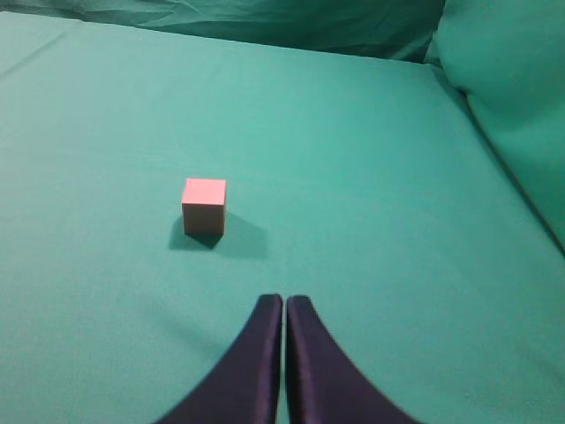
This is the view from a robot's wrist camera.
Operator: Can you tell if the surface at x=152, y=238 is closer to the camera than the surface at x=74, y=297? (yes/no)
Robot: No.
Operator: Work out whether the surface at x=530, y=152 or the surface at x=139, y=321 is the more distant one.
Robot: The surface at x=530, y=152, it's more distant.
Operator: Compute the depth of the surface at x=15, y=357 in camera coordinates. Answer in mm. Roughly is fine.
Robot: Close to 239 millimetres.
Operator: Give an estimate of the distance between the surface at x=74, y=297 and the surface at x=152, y=238. Answer in mm. Roughly is fine.
Robot: My estimate is 66 millimetres.
Operator: If I'm looking through this camera, how far away is the surface at x=484, y=399 in mm? Roughly is fine.
Robot: It's 248 millimetres away.
Operator: How far away from the viewer does the surface at x=487, y=404 sit in mm? Roughly is fine.
Robot: I'd estimate 246 millimetres.
